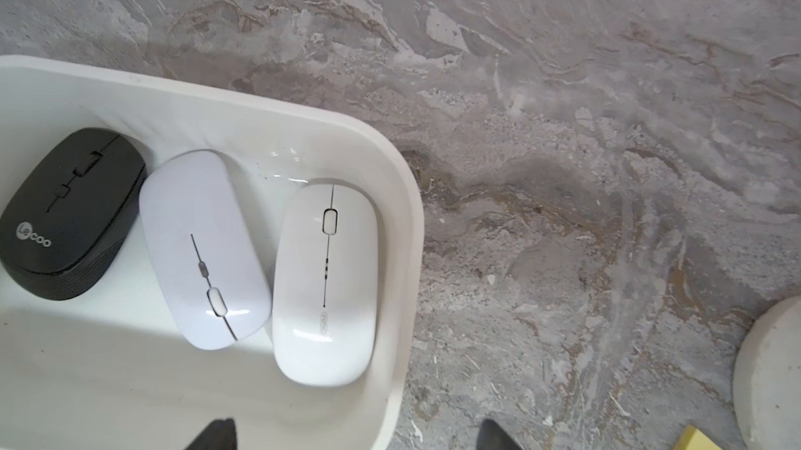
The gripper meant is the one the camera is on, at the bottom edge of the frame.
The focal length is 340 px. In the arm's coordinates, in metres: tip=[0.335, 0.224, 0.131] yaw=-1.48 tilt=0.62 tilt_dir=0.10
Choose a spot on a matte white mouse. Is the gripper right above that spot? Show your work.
Matte white mouse: pixel (325, 285)
Where the gripper would land: (359, 368)
Offset right in the picture ≈ -0.018 m
Offset up in the picture ≈ 0.043 m
Picture right, in the arm's axes = (cos(yaw), sin(yaw)) = (cos(-1.48), sin(-1.48)) = (0.091, -0.996)
Picture up, in the arm's axes = (-sin(yaw), cos(yaw)) = (0.996, 0.091)
Move = offset right * picture right + offset up * picture up = -0.018 * (0.091, -0.996) + 0.043 * (0.996, 0.091) = (0.041, 0.022) m
Target = tip + move = (0.335, 0.224) + (0.041, 0.022) = (0.376, 0.246) m
Distance to move = sqrt(0.041^2 + 0.022^2) = 0.047 m
Lined up (within 0.02 m)? 0.047 >= 0.02, so no
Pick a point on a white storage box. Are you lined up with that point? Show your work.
White storage box: pixel (73, 389)
Where the gripper would land: (359, 368)
Offset right in the picture ≈ -0.157 m
Offset up in the picture ≈ -0.012 m
Picture right, in the arm's axes = (cos(yaw), sin(yaw)) = (cos(-1.48), sin(-1.48)) = (0.091, -0.996)
Picture up, in the arm's axes = (-sin(yaw), cos(yaw)) = (0.996, 0.091)
Move = offset right * picture right + offset up * picture up = -0.157 * (0.091, -0.996) + (-0.012) * (0.996, 0.091) = (-0.026, 0.155) m
Target = tip + move = (0.335, 0.224) + (-0.026, 0.155) = (0.309, 0.379) m
Distance to move = sqrt((-0.026)^2 + 0.155^2) = 0.157 m
Lined up (within 0.02 m)? 0.157 >= 0.02, so no
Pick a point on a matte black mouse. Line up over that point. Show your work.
Matte black mouse: pixel (69, 214)
Where the gripper would land: (359, 368)
Offset right in the picture ≈ -0.163 m
Offset up in the picture ≈ 0.078 m
Picture right, in the arm's axes = (cos(yaw), sin(yaw)) = (cos(-1.48), sin(-1.48)) = (0.091, -0.996)
Picture up, in the arm's axes = (-sin(yaw), cos(yaw)) = (0.996, 0.091)
Move = offset right * picture right + offset up * picture up = -0.163 * (0.091, -0.996) + 0.078 * (0.996, 0.091) = (0.063, 0.169) m
Target = tip + move = (0.335, 0.224) + (0.063, 0.169) = (0.398, 0.393) m
Distance to move = sqrt(0.063^2 + 0.169^2) = 0.180 m
Lined up before the move (within 0.02 m)? 0.180 >= 0.02, so no
